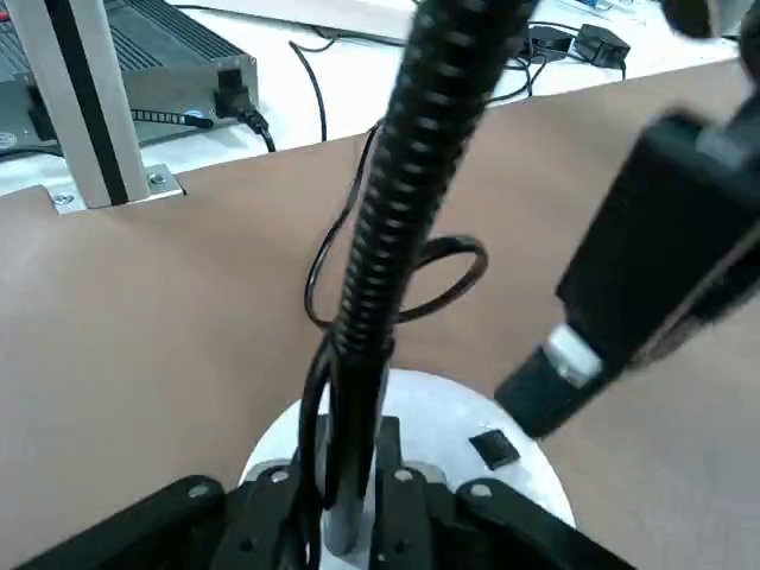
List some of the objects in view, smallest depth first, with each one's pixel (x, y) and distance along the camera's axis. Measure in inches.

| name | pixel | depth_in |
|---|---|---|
| white round plate | [438, 416] | 8.4 |
| grey metal power supply | [169, 62] | 14.8 |
| black power adapter | [599, 46] | 28.7 |
| black power adapter | [551, 42] | 29.2 |

